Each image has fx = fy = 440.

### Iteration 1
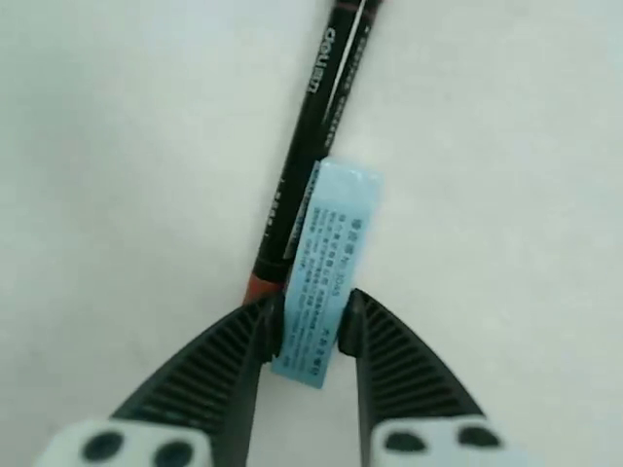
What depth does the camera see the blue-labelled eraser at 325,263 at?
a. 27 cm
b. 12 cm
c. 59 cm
b.

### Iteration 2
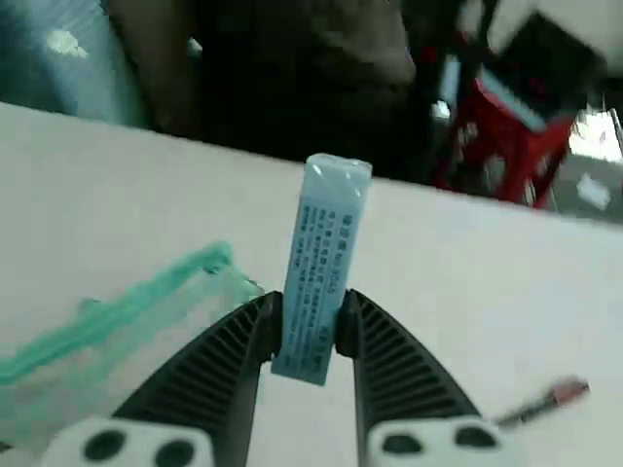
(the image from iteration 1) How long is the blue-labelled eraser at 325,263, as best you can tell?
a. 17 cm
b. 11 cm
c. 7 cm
c.
